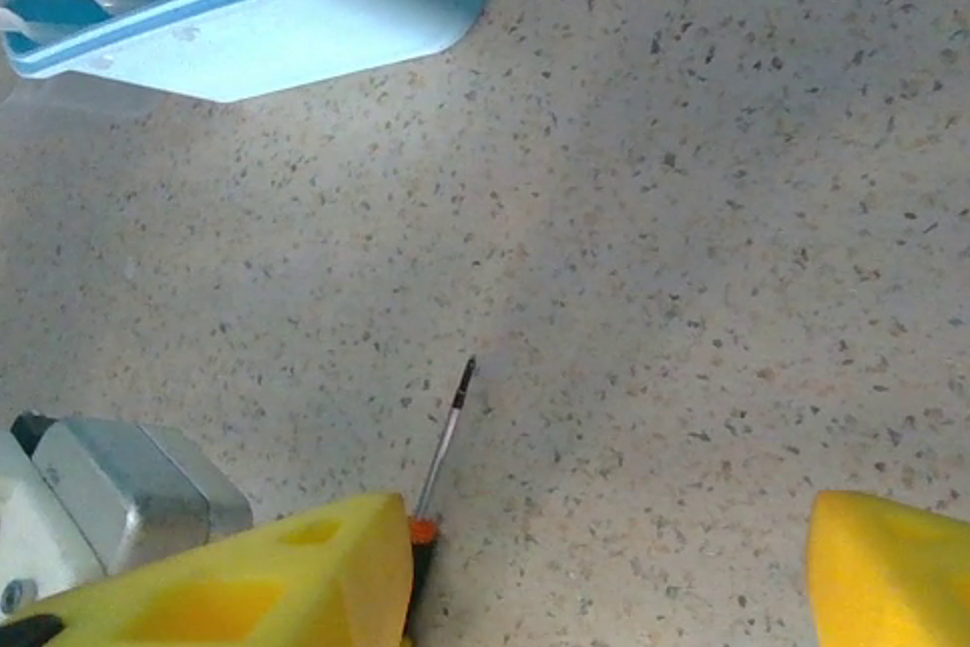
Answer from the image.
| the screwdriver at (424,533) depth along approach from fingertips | 10 cm. |
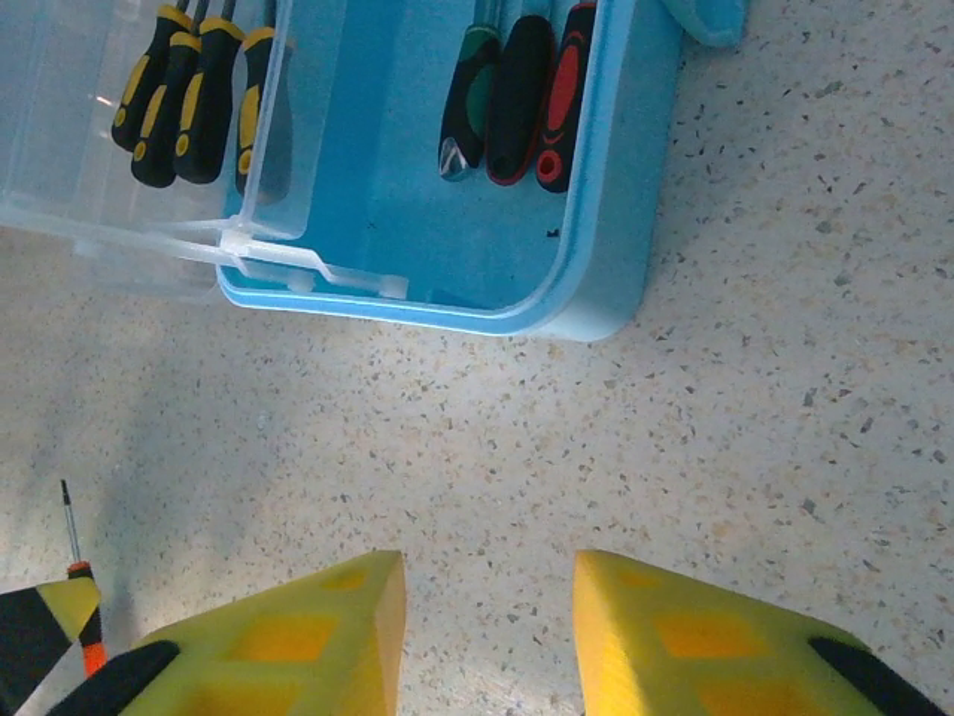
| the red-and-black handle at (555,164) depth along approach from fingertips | 15 cm. |
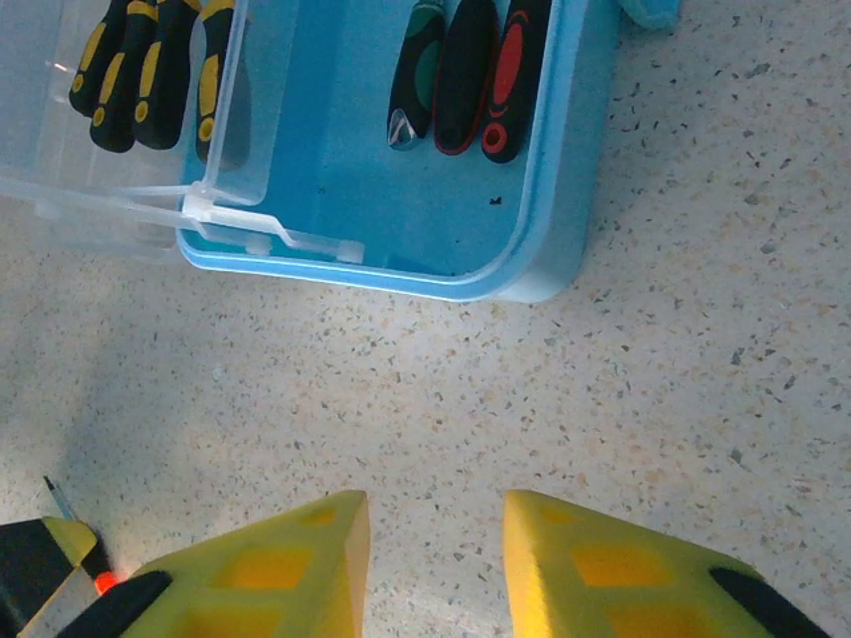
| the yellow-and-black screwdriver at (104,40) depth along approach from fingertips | 18 cm. |
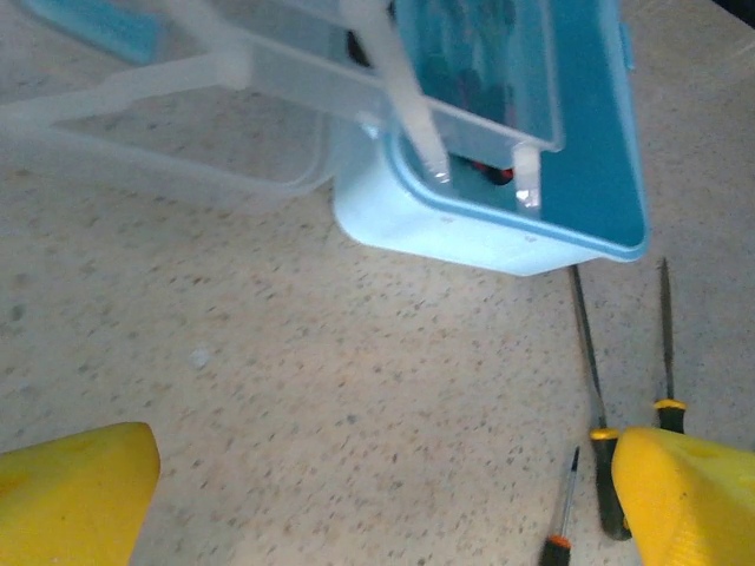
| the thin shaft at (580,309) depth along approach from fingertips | 19 cm. |
